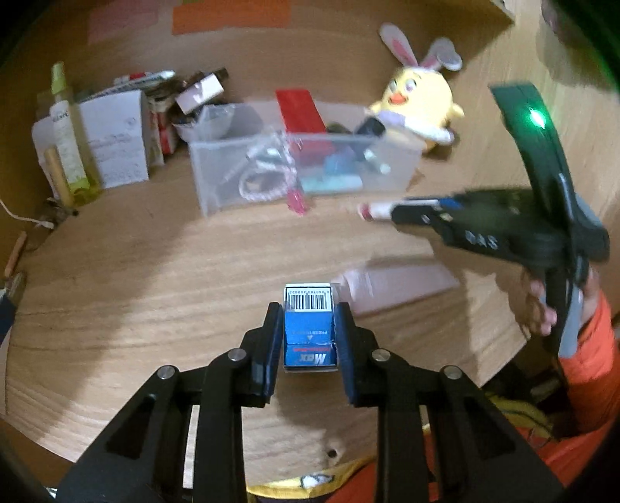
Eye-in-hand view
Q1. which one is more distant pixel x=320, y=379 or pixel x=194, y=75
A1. pixel x=194, y=75

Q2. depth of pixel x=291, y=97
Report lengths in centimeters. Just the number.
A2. 29.8

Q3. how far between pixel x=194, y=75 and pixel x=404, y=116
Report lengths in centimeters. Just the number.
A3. 33.9

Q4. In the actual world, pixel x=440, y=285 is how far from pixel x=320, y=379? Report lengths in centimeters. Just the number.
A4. 13.3

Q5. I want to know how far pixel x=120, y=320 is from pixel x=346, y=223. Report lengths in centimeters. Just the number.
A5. 22.4

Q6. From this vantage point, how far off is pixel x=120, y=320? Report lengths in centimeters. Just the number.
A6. 13.5

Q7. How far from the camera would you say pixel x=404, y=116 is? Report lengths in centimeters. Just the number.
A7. 32.8

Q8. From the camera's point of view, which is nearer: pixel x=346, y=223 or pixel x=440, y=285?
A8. pixel x=440, y=285

